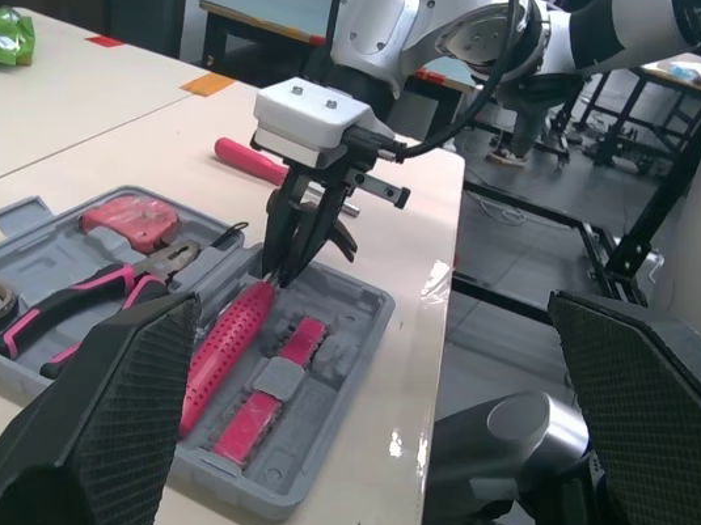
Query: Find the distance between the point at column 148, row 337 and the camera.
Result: The camera sees the point at column 148, row 337 at a depth of 7.6 cm.
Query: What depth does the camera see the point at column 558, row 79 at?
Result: From the viewpoint of this photo, the point at column 558, row 79 is 40.1 cm away.
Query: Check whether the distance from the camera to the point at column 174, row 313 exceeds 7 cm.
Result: yes
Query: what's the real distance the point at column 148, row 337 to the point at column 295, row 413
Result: A string stretched from the point at column 148, row 337 to the point at column 295, row 413 would measure 22.2 cm.
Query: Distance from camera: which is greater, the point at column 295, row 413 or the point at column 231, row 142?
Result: Seen from the camera, of the point at column 295, row 413 and the point at column 231, row 142 the further one is the point at column 231, row 142.
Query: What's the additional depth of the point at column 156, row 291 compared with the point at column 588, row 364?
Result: From the viewpoint, the point at column 156, row 291 is farther than the point at column 588, row 364 by approximately 23.4 cm.
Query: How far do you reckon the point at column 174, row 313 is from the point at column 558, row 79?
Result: Measured point to point, the point at column 174, row 313 and the point at column 558, row 79 are 39.7 cm apart.
